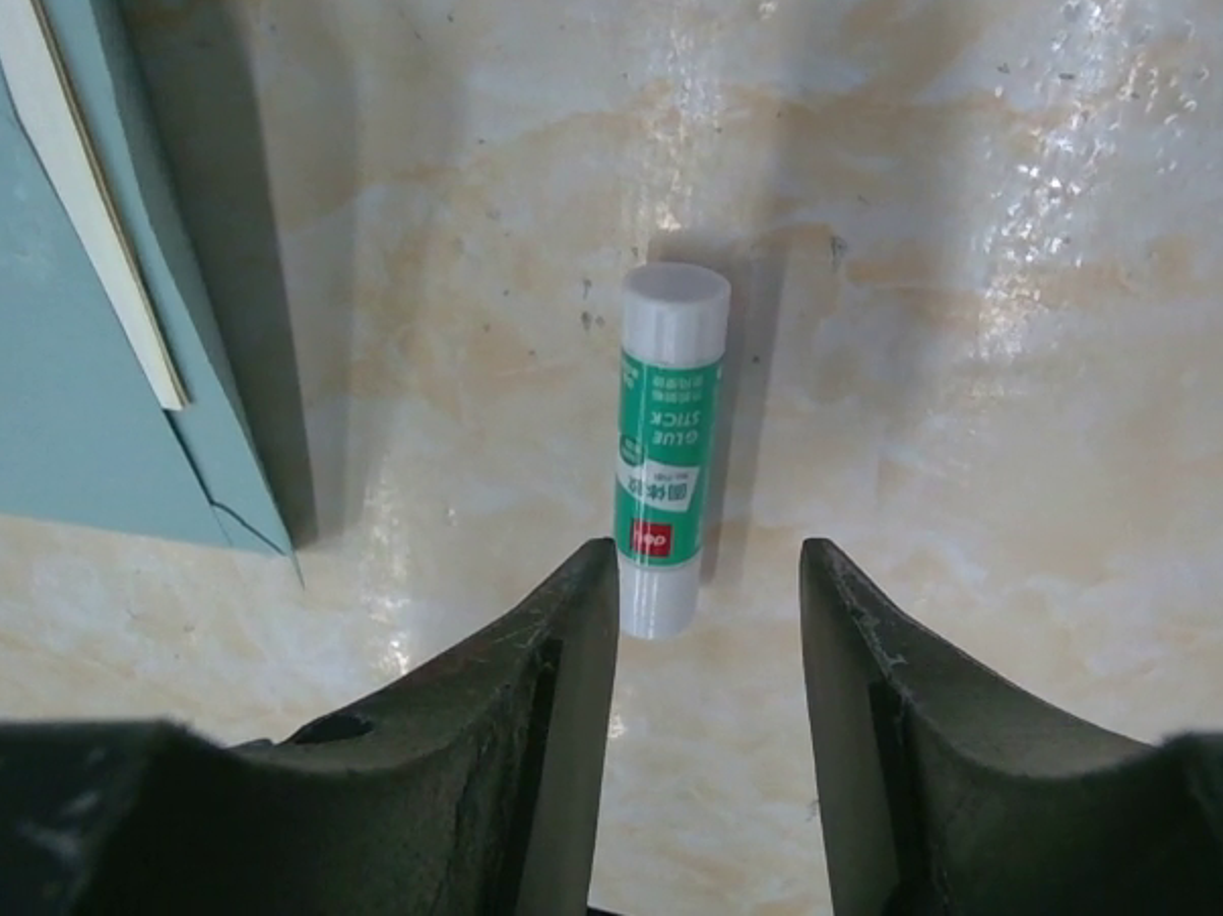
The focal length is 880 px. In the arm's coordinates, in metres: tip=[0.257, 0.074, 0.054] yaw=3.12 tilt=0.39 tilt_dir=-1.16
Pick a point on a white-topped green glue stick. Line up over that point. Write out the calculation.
White-topped green glue stick: at (675, 291)
Going straight down, the gripper lands at: (746, 433)
Gap right in the picture ≈ -0.012 m
Gap up in the picture ≈ 0.036 m
Picture right, in the arm's axes = (cos(yaw), sin(yaw)) = (cos(3.12), sin(3.12)) = (-1.000, 0.022)
Picture up, in the arm's axes = (-sin(yaw), cos(yaw)) = (-0.022, -1.000)
Move = gap right × picture right + gap up × picture up = -0.012 × (-1.000, 0.022) + 0.036 × (-0.022, -1.000) = (0.011, -0.036) m
Goal = tip + move = (0.257, 0.074) + (0.011, -0.036) = (0.268, 0.038) m
Length of the move = √(0.011² + (-0.036)²) = 0.038 m
Already lined up (within 0.02 m)? 0.038 ≥ 0.02, so no
